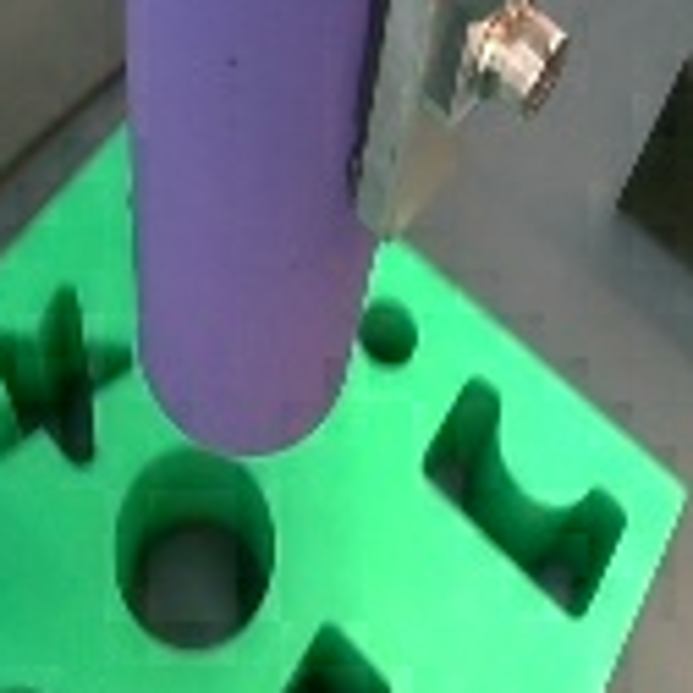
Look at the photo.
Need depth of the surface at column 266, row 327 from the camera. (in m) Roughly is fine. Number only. 0.16
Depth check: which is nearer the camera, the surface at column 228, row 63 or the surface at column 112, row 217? surface at column 228, row 63
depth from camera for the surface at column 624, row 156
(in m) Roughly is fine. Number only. 0.44
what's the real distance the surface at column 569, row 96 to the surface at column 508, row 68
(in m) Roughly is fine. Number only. 0.35
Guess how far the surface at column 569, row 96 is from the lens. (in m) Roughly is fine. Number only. 0.45
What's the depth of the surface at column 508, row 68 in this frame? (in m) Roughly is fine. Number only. 0.12
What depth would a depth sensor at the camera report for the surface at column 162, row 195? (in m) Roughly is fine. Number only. 0.15
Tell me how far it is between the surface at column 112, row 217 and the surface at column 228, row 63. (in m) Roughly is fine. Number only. 0.22
